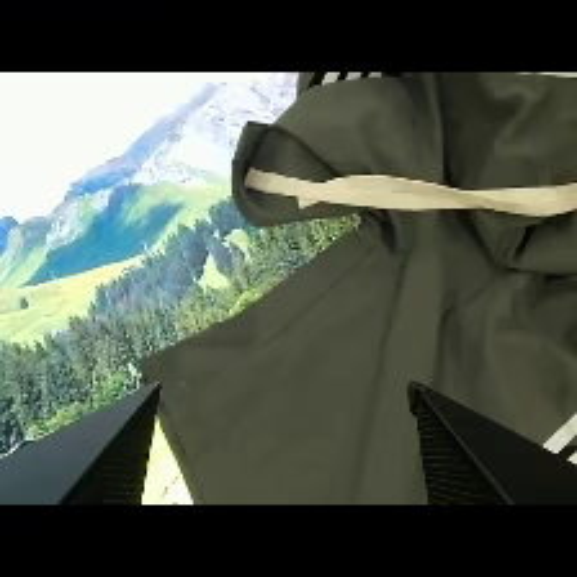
camera to the spot at 168,132 distance pls
[inches] Just the number.
21.0
Along the viewing direction, how far away is the spot at 215,191? [inches] Just the number.
20.0
Where along the depth axis is the spot at 526,385, counting from the camera? [inches] Just the number.
17.1
Estimate the distance from the camera to the spot at 42,245. [inches] Just the number.
19.8
